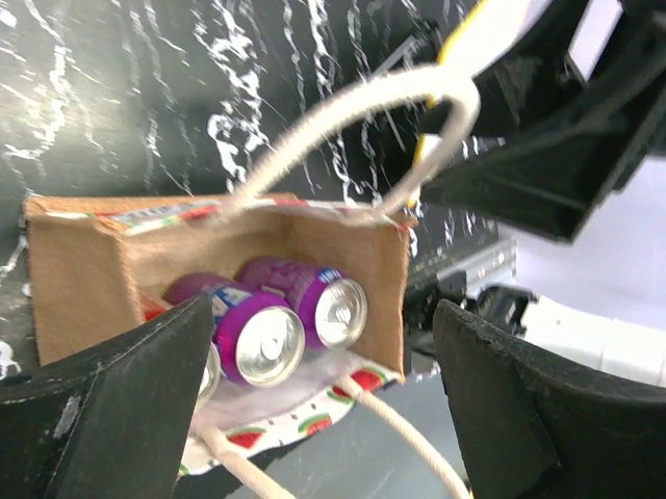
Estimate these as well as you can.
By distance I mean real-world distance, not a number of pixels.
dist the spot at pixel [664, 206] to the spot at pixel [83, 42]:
78.8 cm
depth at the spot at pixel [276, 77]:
38.2 cm
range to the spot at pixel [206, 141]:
34.3 cm
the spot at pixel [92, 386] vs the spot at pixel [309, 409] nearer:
The spot at pixel [92, 386]
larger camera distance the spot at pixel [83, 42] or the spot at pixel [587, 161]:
The spot at pixel [83, 42]
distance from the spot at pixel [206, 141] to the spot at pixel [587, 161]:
27.6 cm
